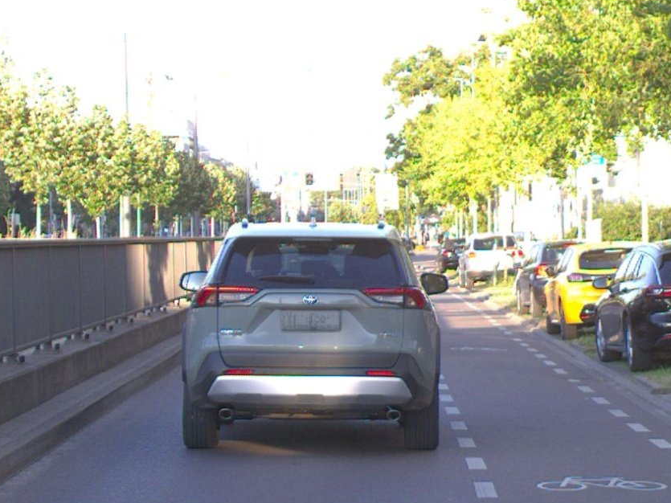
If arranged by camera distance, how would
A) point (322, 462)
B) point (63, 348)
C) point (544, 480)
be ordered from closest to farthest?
point (544, 480) → point (322, 462) → point (63, 348)

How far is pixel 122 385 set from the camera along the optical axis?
2569cm

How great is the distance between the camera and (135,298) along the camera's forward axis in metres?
30.4

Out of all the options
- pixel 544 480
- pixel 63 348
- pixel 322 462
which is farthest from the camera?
pixel 63 348

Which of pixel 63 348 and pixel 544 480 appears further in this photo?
pixel 63 348

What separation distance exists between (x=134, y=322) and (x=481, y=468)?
11.3 meters

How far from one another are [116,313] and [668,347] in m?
7.18

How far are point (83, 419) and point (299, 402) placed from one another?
10.2 ft

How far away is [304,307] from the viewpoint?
18757mm

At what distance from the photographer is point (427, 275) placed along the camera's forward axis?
62.1 ft

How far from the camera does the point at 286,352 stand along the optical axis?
18766 millimetres

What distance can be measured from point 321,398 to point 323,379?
0.13m

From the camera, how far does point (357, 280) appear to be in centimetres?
2033

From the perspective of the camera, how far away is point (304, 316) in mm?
18747

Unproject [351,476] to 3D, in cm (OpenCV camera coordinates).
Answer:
(11, 148, 1828)

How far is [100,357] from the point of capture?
2510 cm

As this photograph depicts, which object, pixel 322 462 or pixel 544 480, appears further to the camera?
pixel 322 462

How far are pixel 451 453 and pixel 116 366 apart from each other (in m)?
7.67

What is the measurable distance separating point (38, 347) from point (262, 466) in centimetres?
395

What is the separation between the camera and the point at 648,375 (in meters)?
31.3

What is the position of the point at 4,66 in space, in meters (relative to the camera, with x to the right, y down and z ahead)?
(-8.68, -4.82, 72.50)

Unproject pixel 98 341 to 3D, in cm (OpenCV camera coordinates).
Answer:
(-232, 87, 2703)
